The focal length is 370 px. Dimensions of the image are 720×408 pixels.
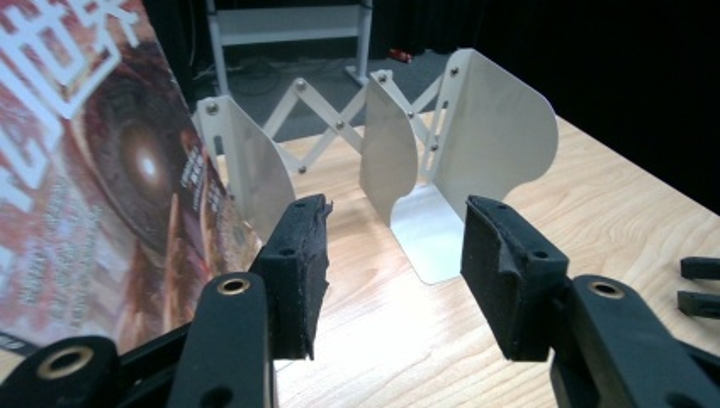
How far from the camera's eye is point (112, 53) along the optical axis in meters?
0.182

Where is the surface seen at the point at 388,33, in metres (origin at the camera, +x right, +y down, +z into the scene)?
(0.179, -1.039, 2.230)

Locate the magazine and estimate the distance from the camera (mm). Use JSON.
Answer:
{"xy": [109, 189], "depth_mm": 164}

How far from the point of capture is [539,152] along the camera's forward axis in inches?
11.91

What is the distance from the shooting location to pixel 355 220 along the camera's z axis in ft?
1.339

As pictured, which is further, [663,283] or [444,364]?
[663,283]

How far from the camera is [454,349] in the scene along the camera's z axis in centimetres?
31.1

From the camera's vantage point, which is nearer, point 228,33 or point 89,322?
point 89,322

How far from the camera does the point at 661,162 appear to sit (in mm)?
926

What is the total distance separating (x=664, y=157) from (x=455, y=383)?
38.13 inches

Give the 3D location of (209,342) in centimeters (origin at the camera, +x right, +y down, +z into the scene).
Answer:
(-2.2, 2.1, 5.5)

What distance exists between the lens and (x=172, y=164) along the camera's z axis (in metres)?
0.230

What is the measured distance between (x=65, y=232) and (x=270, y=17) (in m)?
1.716

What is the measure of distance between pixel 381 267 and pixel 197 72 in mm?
1793

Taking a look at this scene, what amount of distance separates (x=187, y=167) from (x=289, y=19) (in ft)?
5.348

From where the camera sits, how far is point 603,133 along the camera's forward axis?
1087 millimetres

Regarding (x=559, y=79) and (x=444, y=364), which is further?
(x=559, y=79)

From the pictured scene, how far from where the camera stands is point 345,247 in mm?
379
